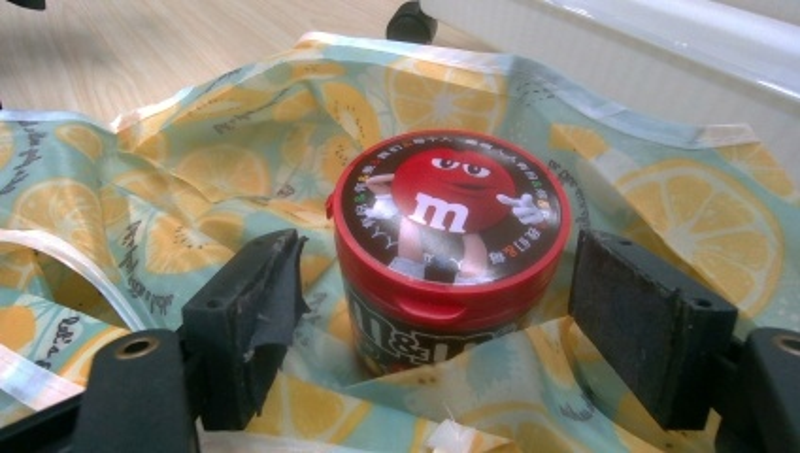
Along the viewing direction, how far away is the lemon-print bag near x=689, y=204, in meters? ~0.127 m
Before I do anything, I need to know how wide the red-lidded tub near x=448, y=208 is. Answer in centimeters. ~5.9 cm
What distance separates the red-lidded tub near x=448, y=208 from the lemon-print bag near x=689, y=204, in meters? ~0.078 m
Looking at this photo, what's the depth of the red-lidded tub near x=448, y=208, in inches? ~4.5 in
